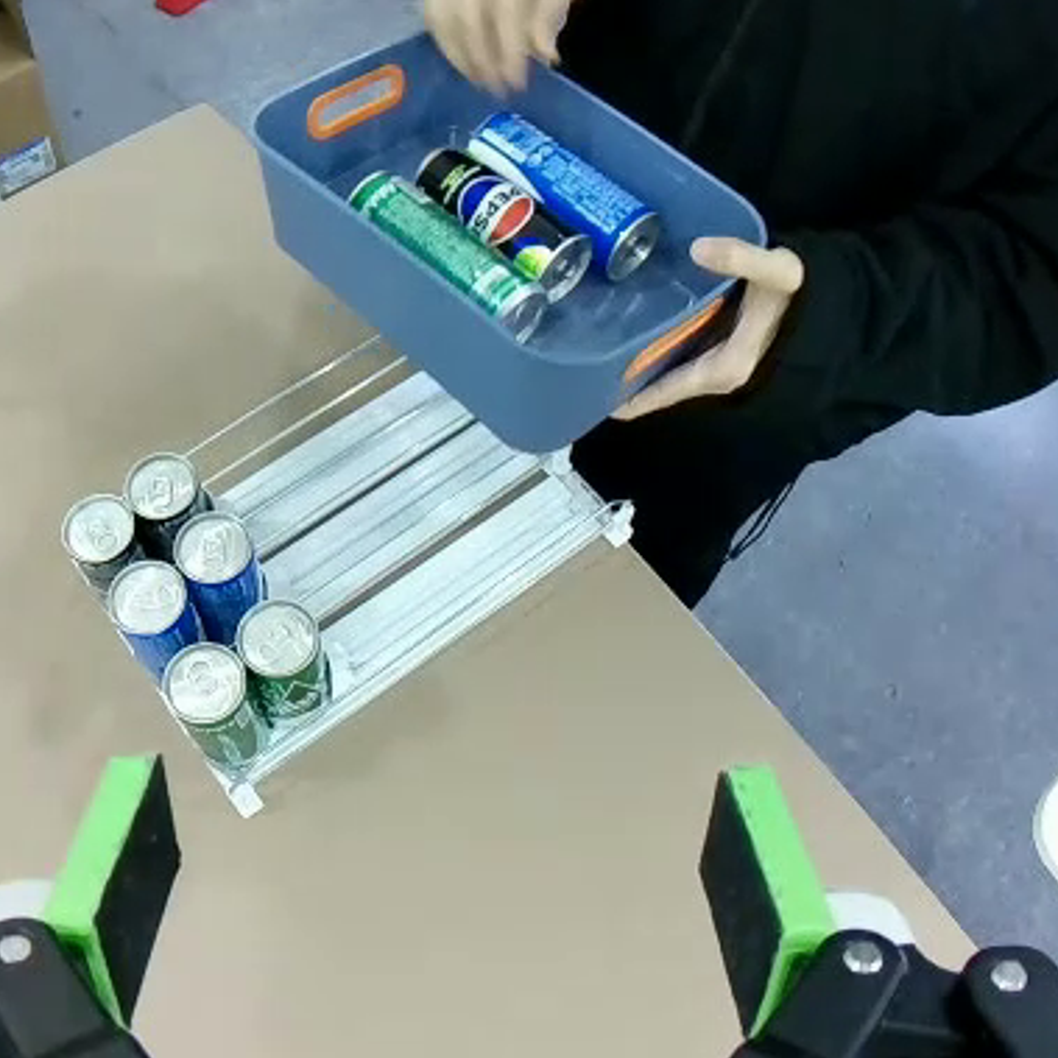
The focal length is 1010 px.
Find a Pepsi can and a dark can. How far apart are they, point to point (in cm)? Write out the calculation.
Pepsi can: pixel (154, 615), depth ≈ 62.2 cm
Dark can: pixel (495, 210), depth ≈ 58.6 cm
Difference in the image plane ≈ 32.7 cm
Depth difference = 62.2 - 58.6 = 3.6 cm
Distance = sqrt(difference in the image plane^2 + depth difference^2) = sqrt(32.7^2 + 3.6^2) = 32.9 cm
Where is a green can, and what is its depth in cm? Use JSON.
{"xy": [434, 233], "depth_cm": 58.8}
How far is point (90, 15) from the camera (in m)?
2.46
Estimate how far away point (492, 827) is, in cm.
70.2
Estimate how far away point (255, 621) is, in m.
0.62
